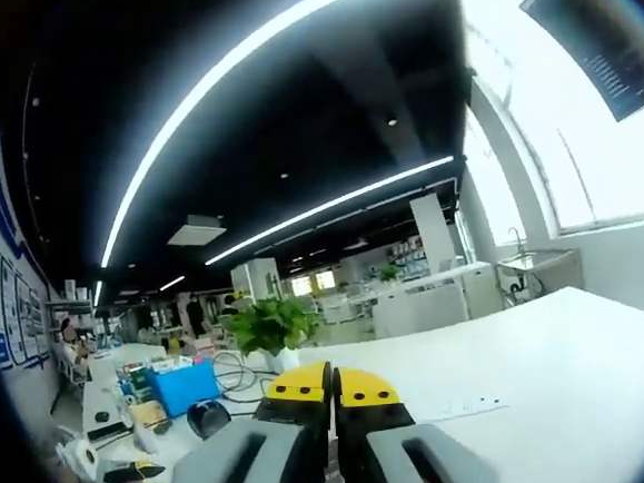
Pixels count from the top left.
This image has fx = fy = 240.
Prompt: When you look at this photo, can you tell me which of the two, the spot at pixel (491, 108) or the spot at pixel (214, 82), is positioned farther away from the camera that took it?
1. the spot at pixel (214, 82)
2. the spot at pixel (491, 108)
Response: 2

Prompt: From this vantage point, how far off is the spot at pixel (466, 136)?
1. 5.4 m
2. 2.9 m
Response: 2

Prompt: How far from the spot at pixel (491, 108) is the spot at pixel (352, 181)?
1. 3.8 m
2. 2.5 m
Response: 2

